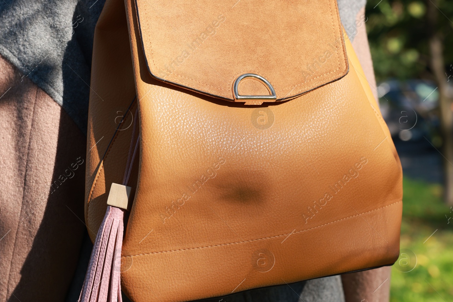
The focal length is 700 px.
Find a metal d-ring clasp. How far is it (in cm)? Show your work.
Pixel: (253, 96)
Opposite edges: (233, 85), (276, 93)
Apparent size = sqrt((276 - 233)**2 + (93 - 85)**2) = 44 px
Real size ~ 3.9 cm
Distance from the camera = focal length * real size / apparent size = 700 * 3.9 / 44 = 62.0 cm
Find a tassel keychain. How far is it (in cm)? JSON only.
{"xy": [109, 251], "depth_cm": 61.1}
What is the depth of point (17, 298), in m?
0.678
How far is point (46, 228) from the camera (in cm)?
67.2
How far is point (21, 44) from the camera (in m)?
0.650
